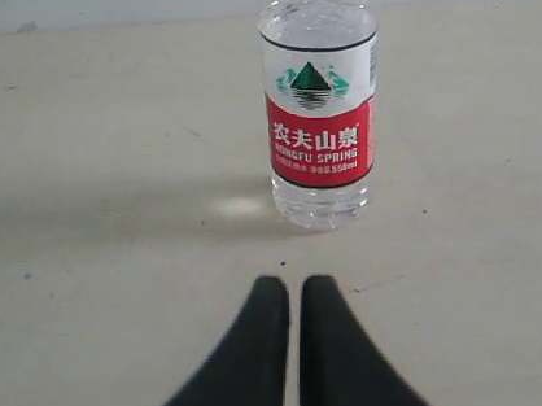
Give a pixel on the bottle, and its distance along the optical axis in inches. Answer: (320,99), 13.2 inches
